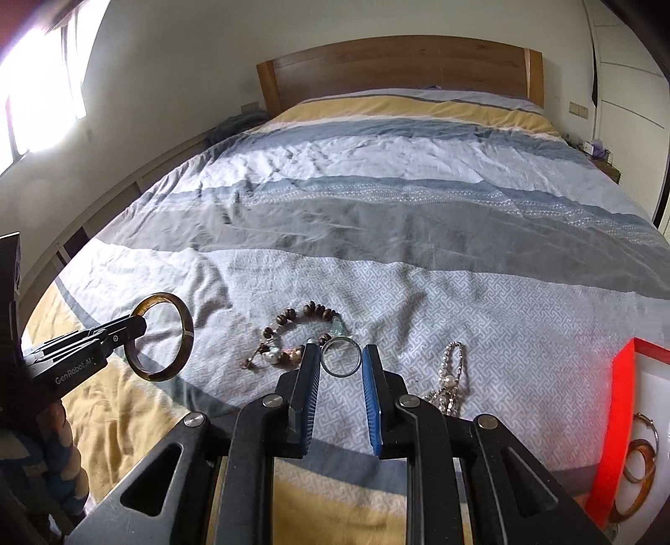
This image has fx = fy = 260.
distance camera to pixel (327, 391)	182 millimetres
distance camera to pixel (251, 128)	1491 millimetres
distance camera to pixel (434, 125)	748 millimetres
